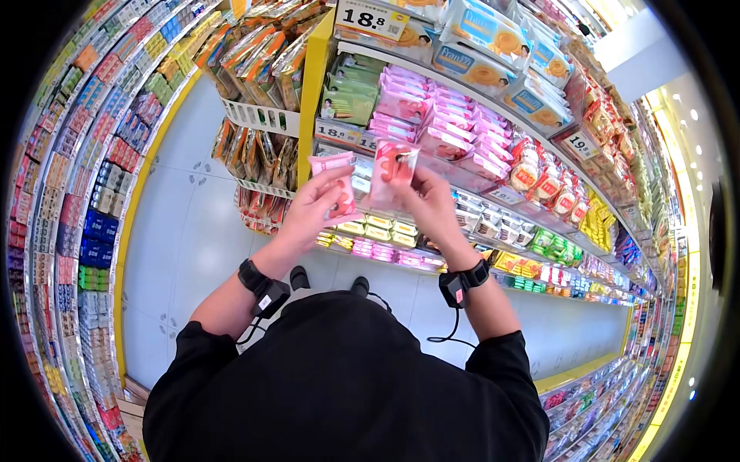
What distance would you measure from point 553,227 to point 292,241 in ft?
2.61

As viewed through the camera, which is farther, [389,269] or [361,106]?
[389,269]

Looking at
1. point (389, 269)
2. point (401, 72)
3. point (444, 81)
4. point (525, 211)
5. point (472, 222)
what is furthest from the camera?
point (389, 269)

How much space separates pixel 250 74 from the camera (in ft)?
0.93

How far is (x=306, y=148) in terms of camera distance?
0.49 meters

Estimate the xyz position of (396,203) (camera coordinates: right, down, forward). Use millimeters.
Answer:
(46, -53, 369)

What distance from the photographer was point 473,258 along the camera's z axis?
1.136ft

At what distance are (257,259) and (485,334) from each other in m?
0.42

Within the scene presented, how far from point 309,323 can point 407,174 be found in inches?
12.65

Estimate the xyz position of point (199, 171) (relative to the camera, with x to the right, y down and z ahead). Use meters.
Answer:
(-1.301, -0.511, 1.453)

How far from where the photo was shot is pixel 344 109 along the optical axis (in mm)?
403

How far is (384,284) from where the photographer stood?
1.67 metres

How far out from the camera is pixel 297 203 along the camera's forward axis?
0.35m

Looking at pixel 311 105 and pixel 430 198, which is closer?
pixel 430 198

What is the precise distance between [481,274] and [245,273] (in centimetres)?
37.7

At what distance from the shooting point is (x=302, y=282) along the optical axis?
1520 mm

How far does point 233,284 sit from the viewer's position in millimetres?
329

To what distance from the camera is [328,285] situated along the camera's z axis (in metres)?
1.54

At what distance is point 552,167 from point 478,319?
0.47m

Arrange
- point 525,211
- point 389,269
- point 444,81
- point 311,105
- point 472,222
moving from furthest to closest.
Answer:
point 389,269 → point 472,222 → point 525,211 → point 311,105 → point 444,81

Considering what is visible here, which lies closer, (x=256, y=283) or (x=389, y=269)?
(x=256, y=283)

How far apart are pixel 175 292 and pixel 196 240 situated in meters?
0.54

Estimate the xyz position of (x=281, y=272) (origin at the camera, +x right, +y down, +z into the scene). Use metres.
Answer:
(-0.133, 0.056, 0.350)
